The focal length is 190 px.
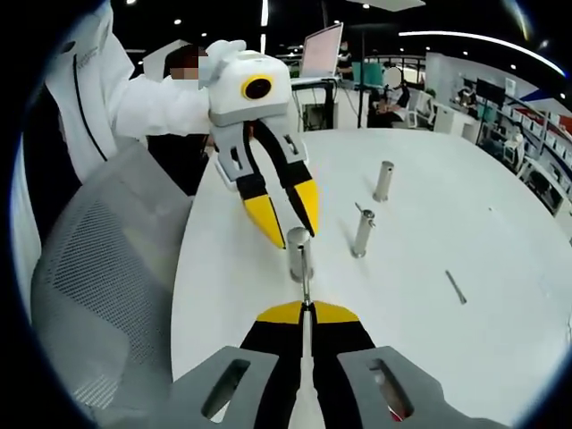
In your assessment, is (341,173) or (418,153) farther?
(418,153)

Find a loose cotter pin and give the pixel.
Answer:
(457, 288)

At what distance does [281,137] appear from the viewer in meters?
0.17

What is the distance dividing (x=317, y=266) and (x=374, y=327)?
0.09 metres

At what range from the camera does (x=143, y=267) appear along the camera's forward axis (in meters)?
0.18

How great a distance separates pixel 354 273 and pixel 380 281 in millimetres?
31

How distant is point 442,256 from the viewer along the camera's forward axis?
7.73 inches

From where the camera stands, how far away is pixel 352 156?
41.1 centimetres

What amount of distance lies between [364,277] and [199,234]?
0.23 meters

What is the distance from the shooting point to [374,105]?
188.0cm

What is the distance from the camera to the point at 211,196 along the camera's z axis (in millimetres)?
328

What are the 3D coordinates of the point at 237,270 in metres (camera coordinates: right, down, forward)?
(-0.071, 0.061, 0.209)

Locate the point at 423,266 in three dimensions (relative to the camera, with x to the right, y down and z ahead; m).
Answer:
(0.155, 0.060, 0.190)

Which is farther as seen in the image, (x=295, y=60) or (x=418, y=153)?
(x=295, y=60)

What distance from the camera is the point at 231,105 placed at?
0.445 feet

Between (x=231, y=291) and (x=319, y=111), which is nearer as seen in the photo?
(x=231, y=291)

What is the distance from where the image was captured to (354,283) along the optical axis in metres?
0.19

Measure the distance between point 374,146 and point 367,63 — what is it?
148.3 centimetres
